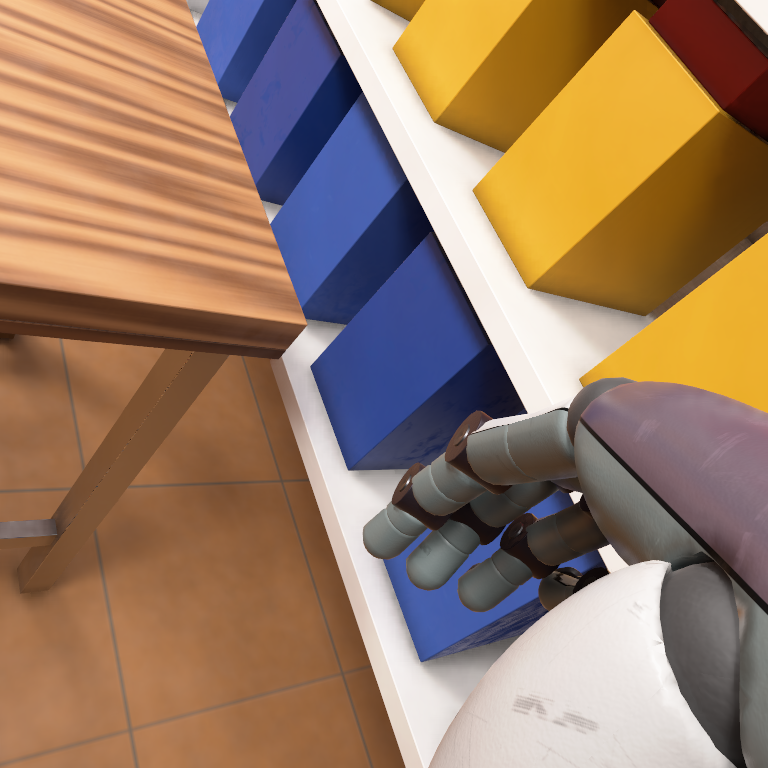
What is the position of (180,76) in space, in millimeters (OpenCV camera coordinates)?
(-278, -420, 994)

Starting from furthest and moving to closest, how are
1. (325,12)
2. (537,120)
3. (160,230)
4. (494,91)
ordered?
(325,12) > (494,91) > (537,120) > (160,230)

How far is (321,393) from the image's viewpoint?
3.907 ft

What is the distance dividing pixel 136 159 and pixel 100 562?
892 mm

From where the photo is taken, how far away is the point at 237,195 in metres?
0.91

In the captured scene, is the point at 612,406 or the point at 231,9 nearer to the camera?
the point at 612,406

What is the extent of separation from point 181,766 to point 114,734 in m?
0.13

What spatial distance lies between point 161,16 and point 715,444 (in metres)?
1.17

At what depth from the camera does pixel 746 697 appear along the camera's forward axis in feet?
0.23

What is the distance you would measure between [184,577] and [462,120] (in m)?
1.05

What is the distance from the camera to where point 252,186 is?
37.12 inches

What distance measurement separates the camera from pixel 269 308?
821mm

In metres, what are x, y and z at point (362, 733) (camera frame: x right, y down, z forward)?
(-0.046, 0.743, 1.550)

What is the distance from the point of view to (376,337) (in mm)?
1097

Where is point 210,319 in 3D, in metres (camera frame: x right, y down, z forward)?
(-0.184, -0.068, 0.772)

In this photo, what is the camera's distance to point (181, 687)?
1.38 m

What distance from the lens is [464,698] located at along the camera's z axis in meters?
1.01

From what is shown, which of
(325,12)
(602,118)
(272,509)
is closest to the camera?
(602,118)

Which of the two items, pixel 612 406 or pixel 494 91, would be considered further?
pixel 494 91

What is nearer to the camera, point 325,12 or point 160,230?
point 160,230

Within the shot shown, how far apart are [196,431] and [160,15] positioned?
96.0cm

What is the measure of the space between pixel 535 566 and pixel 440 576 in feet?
0.09

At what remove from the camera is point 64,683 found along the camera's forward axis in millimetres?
1266
